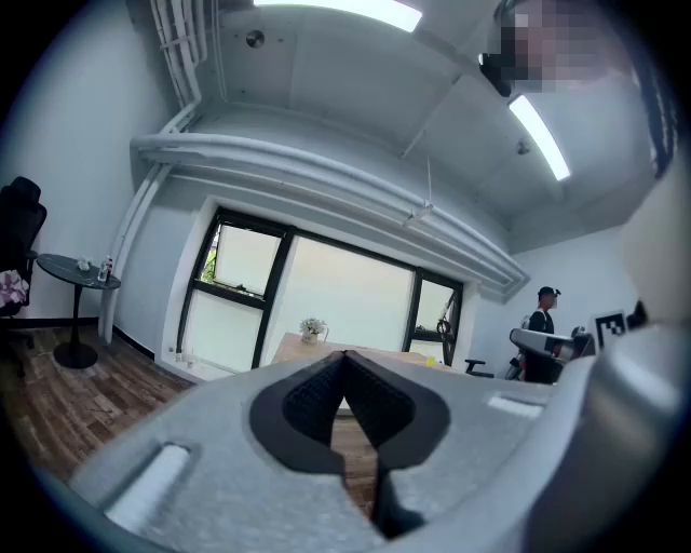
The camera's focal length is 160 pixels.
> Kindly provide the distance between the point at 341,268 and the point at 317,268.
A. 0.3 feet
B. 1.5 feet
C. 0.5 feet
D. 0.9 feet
D
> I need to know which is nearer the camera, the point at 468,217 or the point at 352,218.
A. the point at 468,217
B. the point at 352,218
B
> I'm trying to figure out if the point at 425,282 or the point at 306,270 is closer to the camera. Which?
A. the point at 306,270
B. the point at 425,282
A
